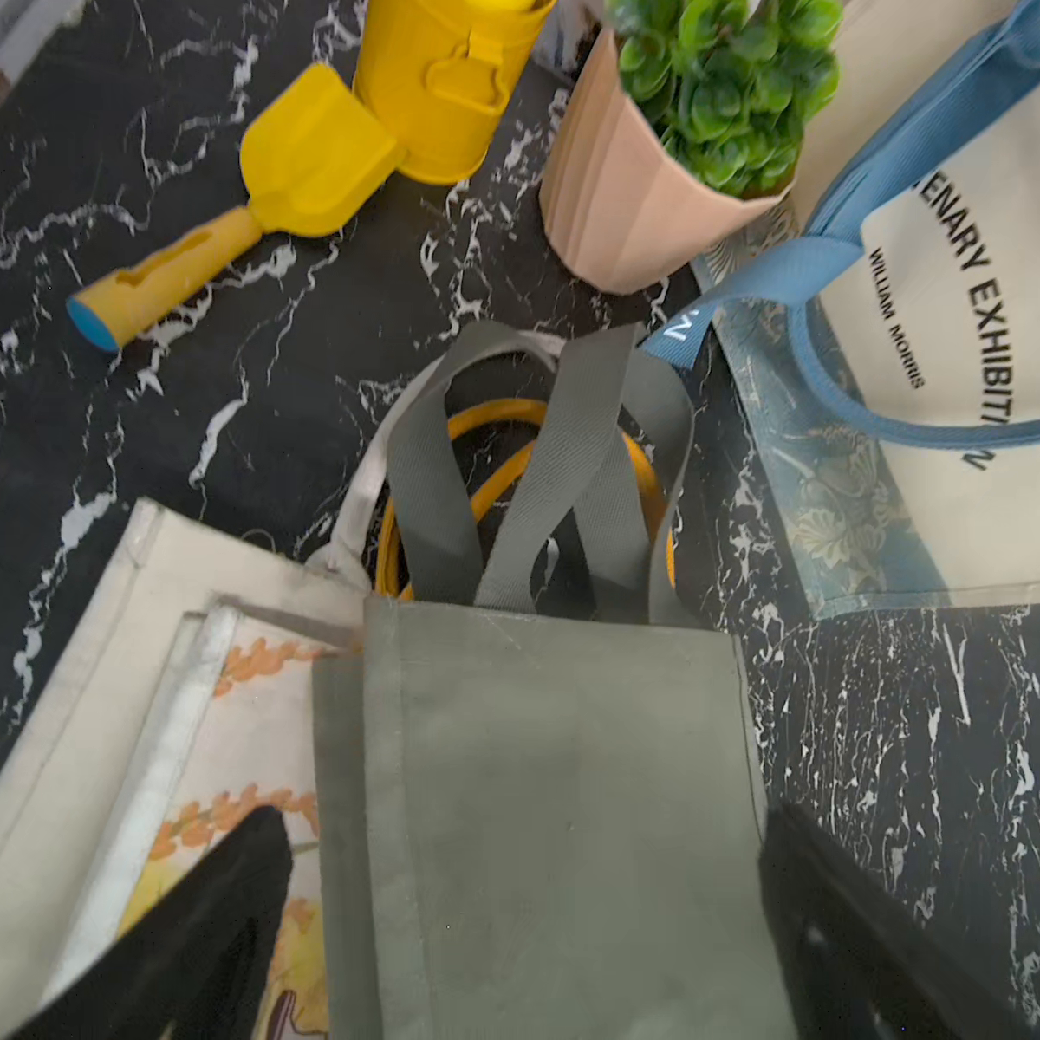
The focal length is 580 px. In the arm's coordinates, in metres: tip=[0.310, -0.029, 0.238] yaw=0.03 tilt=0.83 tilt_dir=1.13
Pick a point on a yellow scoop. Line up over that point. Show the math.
Yellow scoop: pixel (308, 163)
Spot straight below the gripper: (375, 746)
Gap right in the image: about -0.037 m
Gap up in the image: about 0.281 m
Image right, in the arm's axes = (cos(yaw), sin(yaw)) = (cos(0.03), sin(0.03)) = (1.000, 0.030)
Image up, in the arm's axes = (-sin(yaw), cos(yaw)) = (-0.030, 1.000)
Move = gap right * image right + gap up * image up = -0.037 * (1.000, 0.030) + 0.281 * (-0.030, 1.000) = (-0.045, 0.280) m
Goal = tip + move = (0.310, -0.029) + (-0.045, 0.280) = (0.265, 0.251) m
Distance to move = sqrt((-0.045)^2 + 0.280^2) = 0.284 m
Lined up before the move (within 0.02 m)? 0.284 >= 0.02, so no
